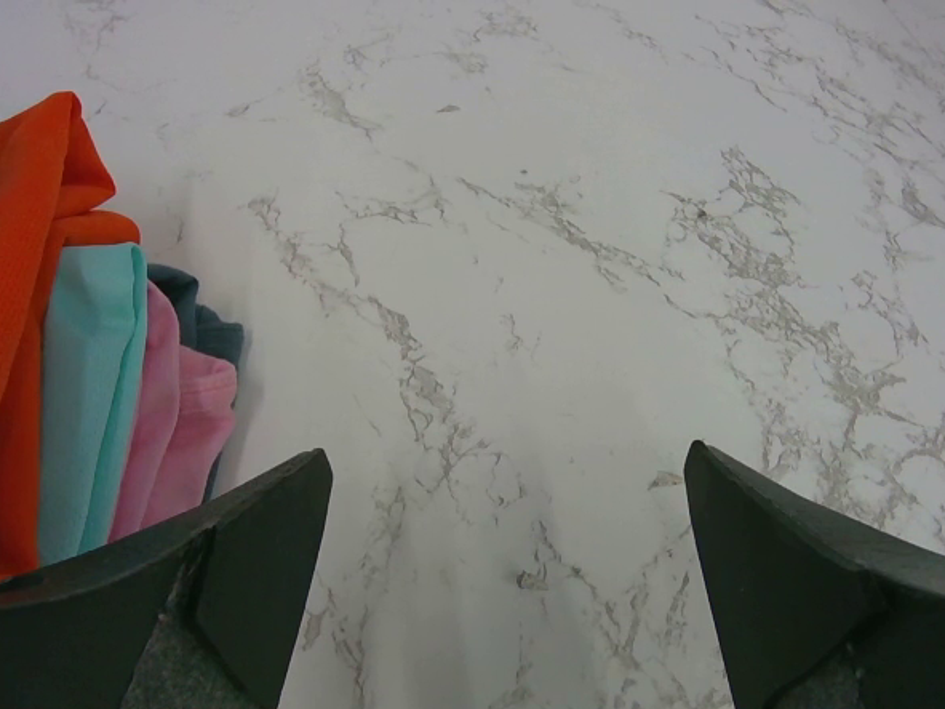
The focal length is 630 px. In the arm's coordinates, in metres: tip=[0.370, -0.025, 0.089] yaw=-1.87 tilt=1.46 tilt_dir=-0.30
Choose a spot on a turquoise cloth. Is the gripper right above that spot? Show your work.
Turquoise cloth: at (96, 319)
Going straight down, the gripper lands at: (506, 564)
Offset right in the image ≈ -0.117 m
Offset up in the image ≈ 0.047 m
Image right, in the arm's axes = (cos(yaw), sin(yaw)) = (cos(-1.87), sin(-1.87)) = (-0.295, -0.956)
Image up, in the arm's axes = (-sin(yaw), cos(yaw)) = (0.956, -0.295)
Move = offset right × image right + offset up × image up = -0.117 × (-0.295, -0.956) + 0.047 × (0.956, -0.295) = (0.079, 0.098) m
Target = tip + move = (0.370, -0.025) + (0.079, 0.098) = (0.449, 0.073) m
Length of the move = √(0.079² + 0.098²) = 0.126 m
Lined up (within 0.02 m)? 0.126 ≥ 0.02, so no
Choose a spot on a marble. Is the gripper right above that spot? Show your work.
Marble: at (526, 247)
Going straight down, the gripper lands at: (506, 564)
Offset right in the image ≈ 0.009 m
Offset up in the image ≈ 0.143 m
Image right, in the arm's axes = (cos(yaw), sin(yaw)) = (cos(-1.87), sin(-1.87)) = (-0.295, -0.956)
Image up, in the arm's axes = (-sin(yaw), cos(yaw)) = (0.956, -0.295)
Move = offset right × image right + offset up × image up = 0.009 × (-0.295, -0.956) + 0.143 × (0.956, -0.295) = (0.134, -0.051) m
Target = tip + move = (0.370, -0.025) + (0.134, -0.051) = (0.504, -0.076) m
Length of the move = √(0.134² + (-0.051)²) = 0.143 m
Lined up (within 0.02 m)? 0.143 ≥ 0.02, so no
